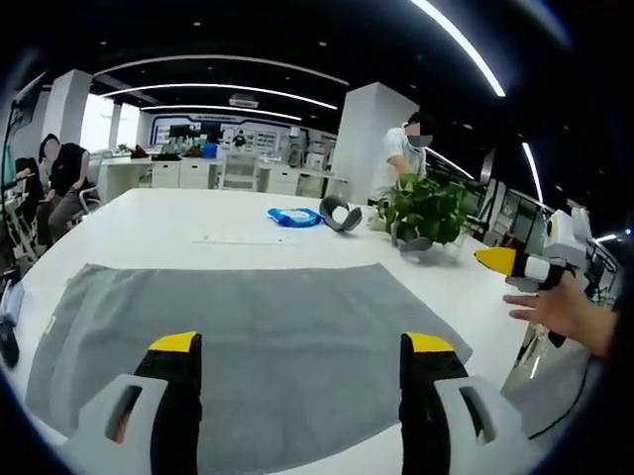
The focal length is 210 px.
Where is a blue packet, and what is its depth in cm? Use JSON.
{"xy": [295, 217], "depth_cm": 70.4}
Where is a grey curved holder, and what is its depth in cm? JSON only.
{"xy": [331, 202], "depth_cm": 79.2}
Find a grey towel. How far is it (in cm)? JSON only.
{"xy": [302, 341], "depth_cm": 26.1}
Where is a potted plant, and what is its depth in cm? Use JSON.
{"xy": [426, 207], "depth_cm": 64.2}
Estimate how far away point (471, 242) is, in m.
1.127
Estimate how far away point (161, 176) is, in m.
2.127
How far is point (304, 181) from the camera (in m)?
4.039
